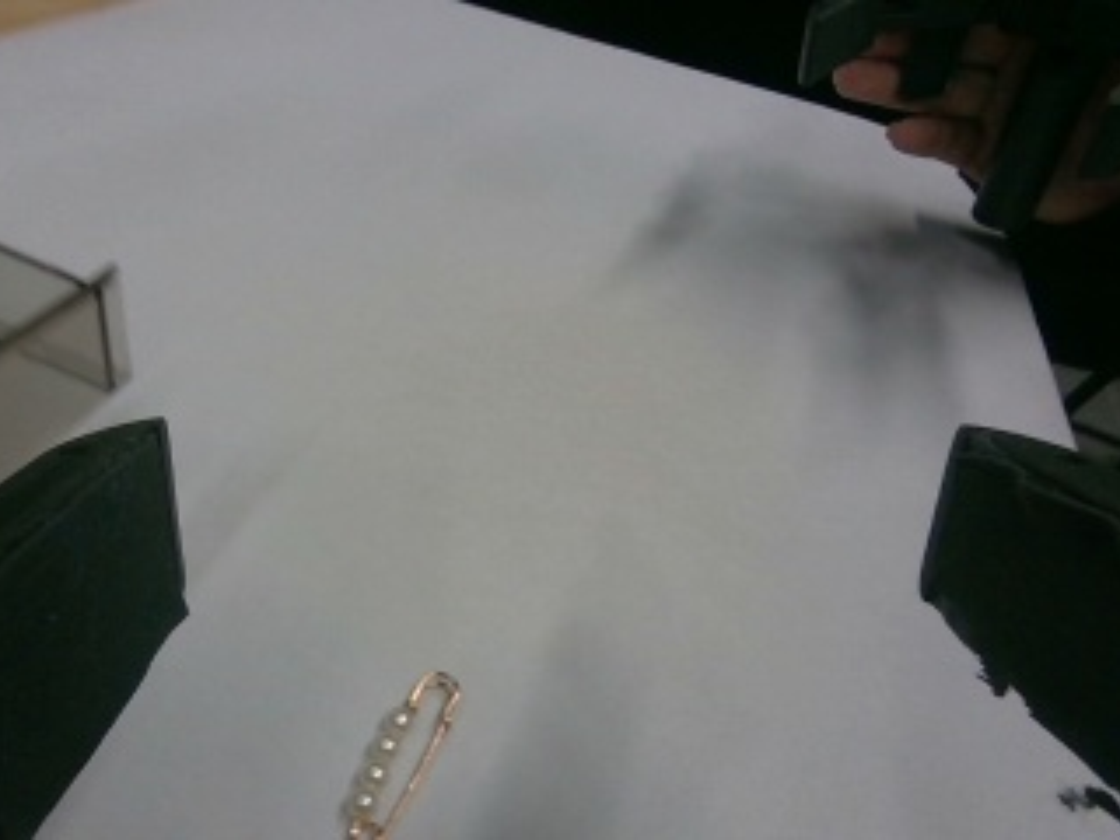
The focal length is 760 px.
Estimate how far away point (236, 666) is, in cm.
16.0
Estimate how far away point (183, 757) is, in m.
0.145
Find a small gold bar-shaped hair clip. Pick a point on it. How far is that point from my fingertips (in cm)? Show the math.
Where the fingertips would meet: at (544, 470), depth ≈ 11.4 cm
Small gold bar-shaped hair clip: at (435, 687), depth ≈ 16.4 cm
Forward = object depth - fingertip depth = 16.4 - 11.4 = 5.0 cm
Right of the fingertips ≈ -1.9 cm
Down from the fingertips ≈ 5.0 cm
Total distance = sqrt(forward^2 + right^2 + down^2) = sqrt(5.0^2 + (-1.9)^2 + 5.0^2) = 7.3 cm
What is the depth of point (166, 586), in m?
0.083
